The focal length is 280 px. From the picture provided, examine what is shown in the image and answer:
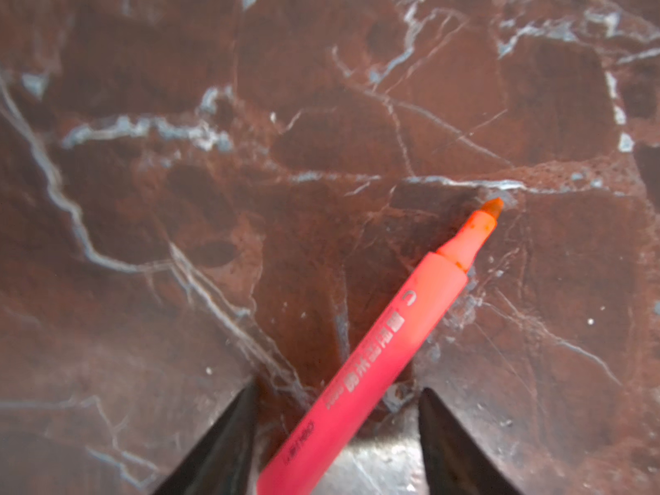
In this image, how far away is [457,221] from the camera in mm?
98

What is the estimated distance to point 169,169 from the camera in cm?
9.6

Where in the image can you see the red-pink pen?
[375,342]

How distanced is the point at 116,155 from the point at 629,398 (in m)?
0.20

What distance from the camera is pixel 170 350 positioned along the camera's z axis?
98 mm

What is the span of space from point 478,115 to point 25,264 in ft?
0.53

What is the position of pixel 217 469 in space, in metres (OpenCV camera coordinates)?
(-0.025, 0.046, 0.062)

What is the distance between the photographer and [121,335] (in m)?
0.10

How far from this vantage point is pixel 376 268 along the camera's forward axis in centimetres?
9.8

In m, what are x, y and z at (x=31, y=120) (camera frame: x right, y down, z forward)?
(-0.099, -0.039, 0.095)

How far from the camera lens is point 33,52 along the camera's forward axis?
0.307ft

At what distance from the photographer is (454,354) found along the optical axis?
10.0 centimetres

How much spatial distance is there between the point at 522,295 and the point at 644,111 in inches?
3.03

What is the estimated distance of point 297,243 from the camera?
3.84 inches

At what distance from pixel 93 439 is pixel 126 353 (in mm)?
30
